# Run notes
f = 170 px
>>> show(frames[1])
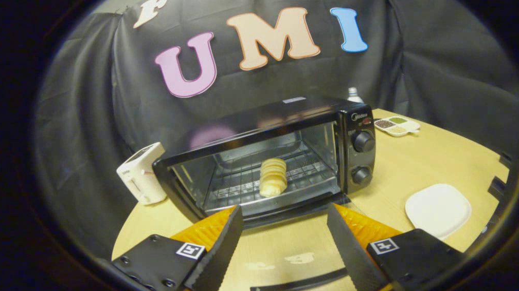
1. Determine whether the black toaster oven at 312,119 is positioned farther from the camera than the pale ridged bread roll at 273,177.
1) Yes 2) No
2
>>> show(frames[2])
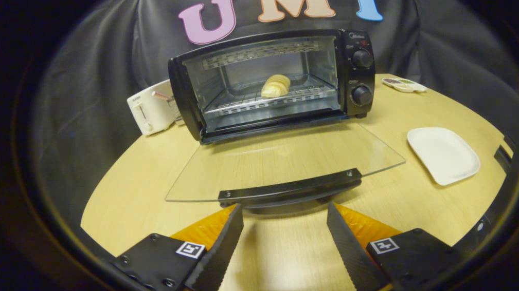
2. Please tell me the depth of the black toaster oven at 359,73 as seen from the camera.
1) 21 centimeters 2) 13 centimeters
1
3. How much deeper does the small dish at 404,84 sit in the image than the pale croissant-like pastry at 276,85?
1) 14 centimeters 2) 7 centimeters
1
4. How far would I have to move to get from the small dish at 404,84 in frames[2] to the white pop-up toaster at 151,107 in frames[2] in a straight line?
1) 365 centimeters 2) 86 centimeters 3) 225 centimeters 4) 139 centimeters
2
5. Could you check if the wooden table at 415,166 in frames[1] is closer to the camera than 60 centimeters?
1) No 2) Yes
2
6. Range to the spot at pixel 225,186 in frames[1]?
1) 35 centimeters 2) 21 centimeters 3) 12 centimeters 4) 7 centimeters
1
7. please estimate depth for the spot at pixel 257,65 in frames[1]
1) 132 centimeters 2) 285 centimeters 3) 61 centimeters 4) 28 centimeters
3
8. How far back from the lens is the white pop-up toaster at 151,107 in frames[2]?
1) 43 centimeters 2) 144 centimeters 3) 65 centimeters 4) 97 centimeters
1
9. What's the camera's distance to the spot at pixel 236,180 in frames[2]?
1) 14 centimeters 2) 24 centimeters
2
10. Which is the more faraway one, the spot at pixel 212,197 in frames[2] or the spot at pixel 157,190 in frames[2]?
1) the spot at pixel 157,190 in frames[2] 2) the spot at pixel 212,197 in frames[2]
1
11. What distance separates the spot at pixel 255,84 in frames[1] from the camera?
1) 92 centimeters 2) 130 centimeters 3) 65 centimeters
3
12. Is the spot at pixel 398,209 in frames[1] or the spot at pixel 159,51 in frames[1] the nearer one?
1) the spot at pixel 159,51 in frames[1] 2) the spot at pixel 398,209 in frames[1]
2
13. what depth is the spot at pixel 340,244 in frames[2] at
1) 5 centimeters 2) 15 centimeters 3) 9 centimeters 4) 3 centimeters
3
